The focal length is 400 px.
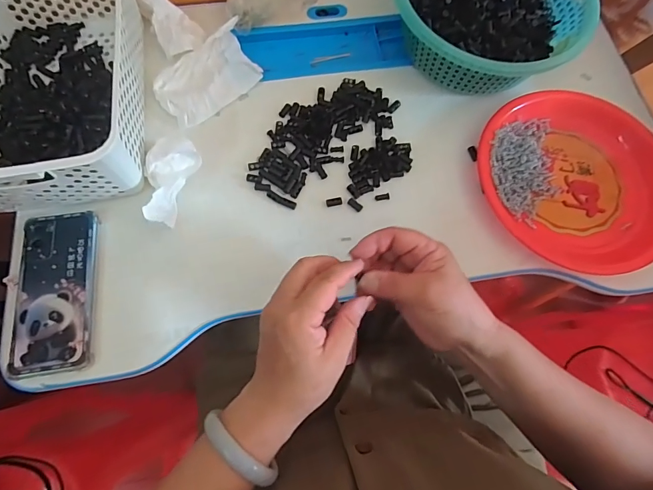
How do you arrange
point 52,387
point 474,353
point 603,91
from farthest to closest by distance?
point 603,91 > point 52,387 > point 474,353

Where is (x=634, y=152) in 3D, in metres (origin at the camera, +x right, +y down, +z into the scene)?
(0.388, -0.118, 0.498)

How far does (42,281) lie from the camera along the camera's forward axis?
41.3cm

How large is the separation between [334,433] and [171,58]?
0.491 meters

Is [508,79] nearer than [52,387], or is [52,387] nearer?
[52,387]

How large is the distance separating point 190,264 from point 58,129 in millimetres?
229

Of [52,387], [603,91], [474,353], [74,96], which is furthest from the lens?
[603,91]

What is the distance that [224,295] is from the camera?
0.430 metres

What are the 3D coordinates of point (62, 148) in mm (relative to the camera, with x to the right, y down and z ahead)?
(-311, -114, 453)

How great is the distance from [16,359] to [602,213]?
658 mm

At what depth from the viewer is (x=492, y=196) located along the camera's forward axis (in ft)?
1.495

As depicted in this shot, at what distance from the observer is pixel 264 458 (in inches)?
11.96

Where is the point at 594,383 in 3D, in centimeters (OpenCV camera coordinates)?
(40.9, 20.9, 63.1)

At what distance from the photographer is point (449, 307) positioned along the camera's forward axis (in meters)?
0.317

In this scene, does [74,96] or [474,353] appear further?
[74,96]

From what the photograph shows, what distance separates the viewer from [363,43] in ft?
1.859

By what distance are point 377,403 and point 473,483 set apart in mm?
178

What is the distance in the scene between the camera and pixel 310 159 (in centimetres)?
47.7

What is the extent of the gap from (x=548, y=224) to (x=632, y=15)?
177.5cm

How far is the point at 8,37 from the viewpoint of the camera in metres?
0.512

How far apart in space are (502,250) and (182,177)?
0.377m

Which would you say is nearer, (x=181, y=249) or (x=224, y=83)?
(x=181, y=249)

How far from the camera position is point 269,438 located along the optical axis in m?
0.298
